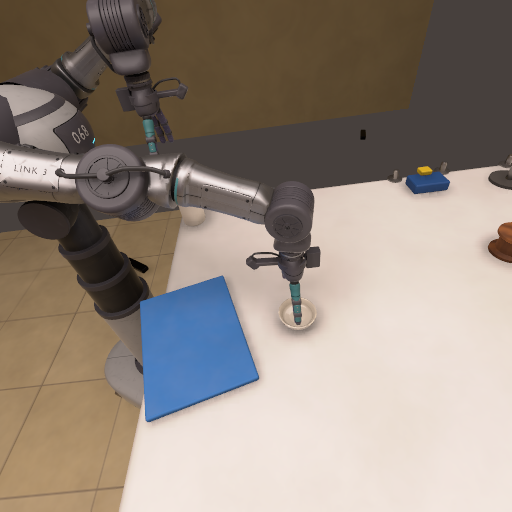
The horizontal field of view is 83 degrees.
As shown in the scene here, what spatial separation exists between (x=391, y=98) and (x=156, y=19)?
333.4 cm

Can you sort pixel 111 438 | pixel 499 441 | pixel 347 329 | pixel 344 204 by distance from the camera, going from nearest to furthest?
1. pixel 499 441
2. pixel 347 329
3. pixel 344 204
4. pixel 111 438

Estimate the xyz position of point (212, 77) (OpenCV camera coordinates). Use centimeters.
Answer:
(-43.7, -179.3, 291.5)

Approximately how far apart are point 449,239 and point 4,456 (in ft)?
5.544

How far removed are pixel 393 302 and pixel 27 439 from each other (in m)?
1.471

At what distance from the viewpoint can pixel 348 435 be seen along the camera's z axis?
39.7cm

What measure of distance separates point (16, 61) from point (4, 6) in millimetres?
409

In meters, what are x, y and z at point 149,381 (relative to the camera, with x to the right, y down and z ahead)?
(-0.173, 0.204, 0.471)

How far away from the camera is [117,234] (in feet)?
6.896

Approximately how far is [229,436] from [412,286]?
422 millimetres

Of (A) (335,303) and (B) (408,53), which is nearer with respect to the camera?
(A) (335,303)

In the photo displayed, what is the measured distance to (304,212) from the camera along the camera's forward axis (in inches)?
13.51

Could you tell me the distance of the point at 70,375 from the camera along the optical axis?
1.339 meters

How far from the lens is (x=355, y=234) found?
69.0 cm

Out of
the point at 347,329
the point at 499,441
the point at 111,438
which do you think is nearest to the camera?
the point at 499,441

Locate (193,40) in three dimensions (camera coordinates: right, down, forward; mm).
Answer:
(-582, -2006, 2702)

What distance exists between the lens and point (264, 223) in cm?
36.8

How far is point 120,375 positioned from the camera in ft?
3.390

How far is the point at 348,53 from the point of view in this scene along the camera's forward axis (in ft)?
9.331

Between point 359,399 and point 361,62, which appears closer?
point 359,399

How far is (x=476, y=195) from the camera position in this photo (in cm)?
74.7

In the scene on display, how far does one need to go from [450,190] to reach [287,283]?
0.537m
